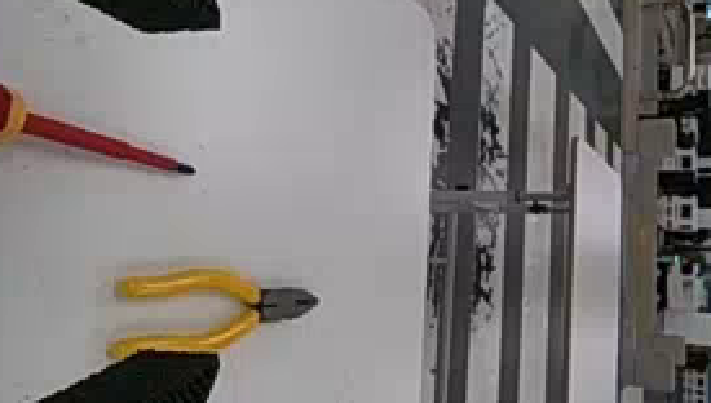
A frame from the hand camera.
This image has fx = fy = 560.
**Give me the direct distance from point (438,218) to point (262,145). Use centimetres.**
roughly 187.0 centimetres

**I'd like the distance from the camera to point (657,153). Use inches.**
225.9 inches.

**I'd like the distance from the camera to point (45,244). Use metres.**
Its depth is about 0.282 metres.

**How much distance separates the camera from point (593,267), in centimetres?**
Roughly 129.8 centimetres from the viewpoint.

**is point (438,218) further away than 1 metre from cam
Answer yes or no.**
yes

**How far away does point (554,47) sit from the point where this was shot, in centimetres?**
It's roughly 361.0 centimetres from the lens.

